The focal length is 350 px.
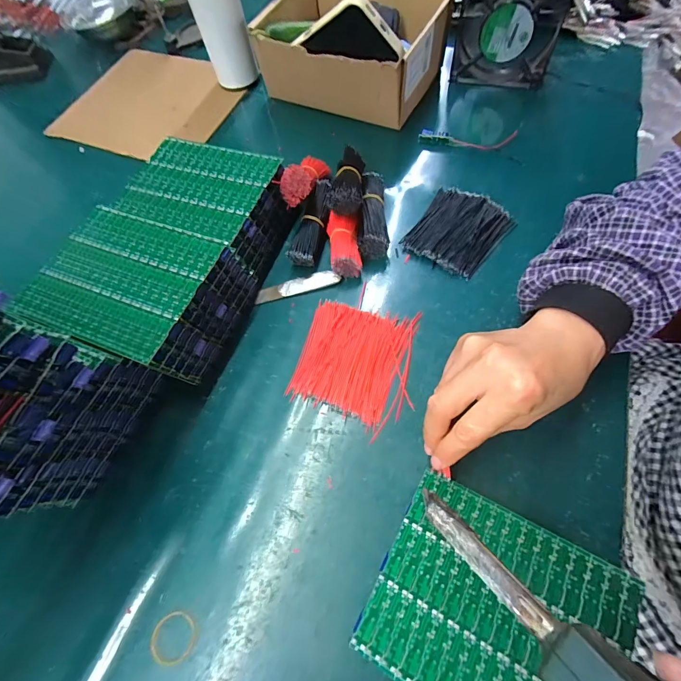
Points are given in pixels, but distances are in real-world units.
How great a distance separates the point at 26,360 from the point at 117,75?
60.9 centimetres

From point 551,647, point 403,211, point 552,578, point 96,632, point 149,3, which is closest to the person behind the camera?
point 551,647

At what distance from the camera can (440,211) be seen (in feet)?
1.280

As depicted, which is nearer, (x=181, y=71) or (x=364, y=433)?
(x=364, y=433)

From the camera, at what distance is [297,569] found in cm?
26.3

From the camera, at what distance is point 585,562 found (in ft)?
0.772

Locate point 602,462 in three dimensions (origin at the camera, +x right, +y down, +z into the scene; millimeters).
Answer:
(203, 95, 273)

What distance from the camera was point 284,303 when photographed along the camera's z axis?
372 mm

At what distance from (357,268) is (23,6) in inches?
36.02

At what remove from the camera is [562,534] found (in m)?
0.255

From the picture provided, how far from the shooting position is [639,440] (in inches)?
12.92

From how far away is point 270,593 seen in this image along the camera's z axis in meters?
0.257

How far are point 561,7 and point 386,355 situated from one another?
0.445 m

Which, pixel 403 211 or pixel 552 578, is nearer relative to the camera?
pixel 552 578

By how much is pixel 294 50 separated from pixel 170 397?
43.3 centimetres

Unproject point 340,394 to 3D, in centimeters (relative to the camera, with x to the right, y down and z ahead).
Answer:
(0.0, 4.8, 31.2)

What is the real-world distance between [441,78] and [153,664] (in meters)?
0.720

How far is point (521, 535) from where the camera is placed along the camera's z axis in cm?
24.6

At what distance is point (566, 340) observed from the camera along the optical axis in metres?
0.242

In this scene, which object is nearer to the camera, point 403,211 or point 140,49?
point 403,211

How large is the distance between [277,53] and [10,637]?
2.087ft

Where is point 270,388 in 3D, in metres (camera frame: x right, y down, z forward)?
(-0.066, 0.046, 0.332)

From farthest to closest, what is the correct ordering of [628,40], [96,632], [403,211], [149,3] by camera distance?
[149,3] > [628,40] > [403,211] > [96,632]
